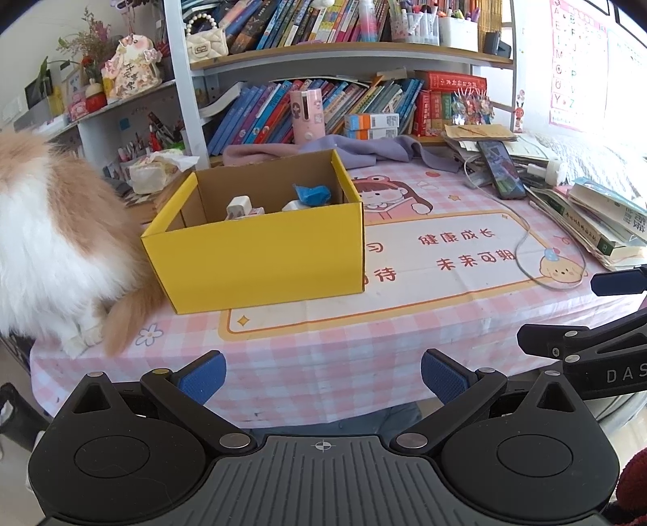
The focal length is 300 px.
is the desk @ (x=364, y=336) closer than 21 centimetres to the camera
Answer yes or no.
no
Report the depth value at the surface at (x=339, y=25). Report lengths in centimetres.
60.4 centimetres
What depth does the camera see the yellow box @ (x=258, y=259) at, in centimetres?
31.4 centimetres
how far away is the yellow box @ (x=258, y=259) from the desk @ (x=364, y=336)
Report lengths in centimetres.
13.8 centimetres
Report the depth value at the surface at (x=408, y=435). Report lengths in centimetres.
6.0 centimetres
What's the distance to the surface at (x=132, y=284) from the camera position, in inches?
14.0 inches
